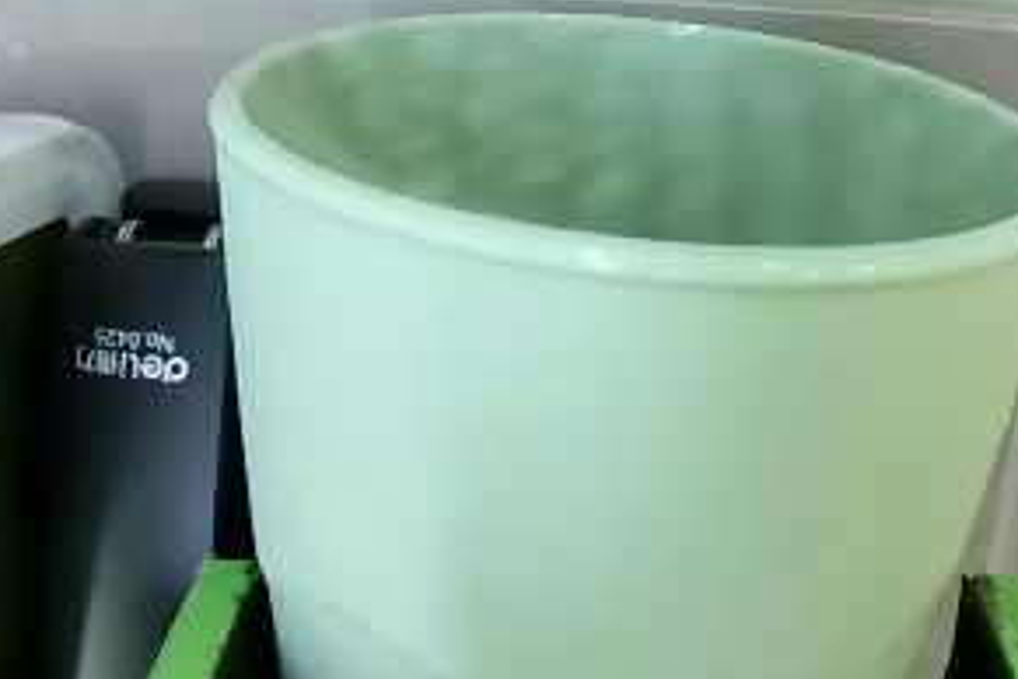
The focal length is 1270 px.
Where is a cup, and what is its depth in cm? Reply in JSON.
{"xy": [645, 397], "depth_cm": 8.5}
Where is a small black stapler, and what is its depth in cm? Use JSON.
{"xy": [138, 397], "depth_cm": 14.8}
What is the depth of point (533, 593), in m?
0.10
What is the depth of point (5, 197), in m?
0.15
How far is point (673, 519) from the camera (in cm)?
9.0
